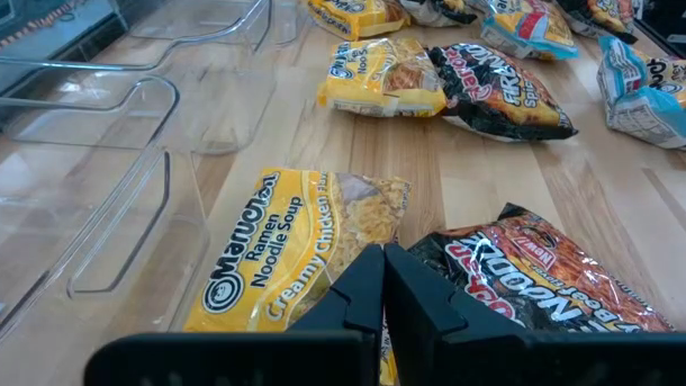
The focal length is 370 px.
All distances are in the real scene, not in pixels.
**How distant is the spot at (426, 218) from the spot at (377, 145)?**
approximately 3.6in

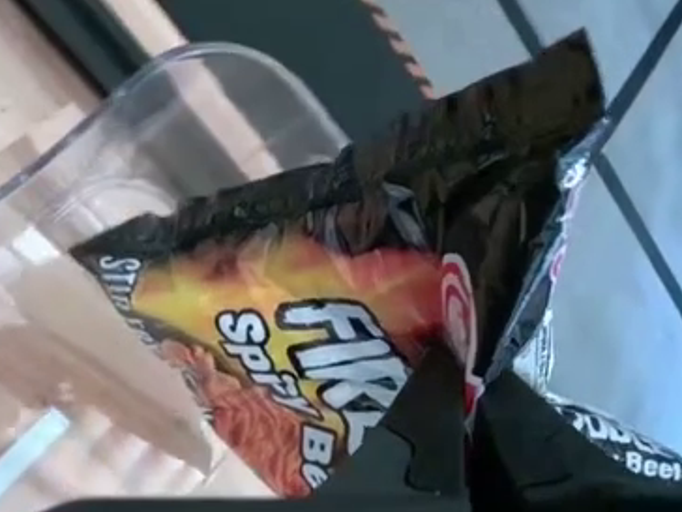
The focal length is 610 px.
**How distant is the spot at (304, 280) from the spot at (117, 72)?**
approximately 5.8in

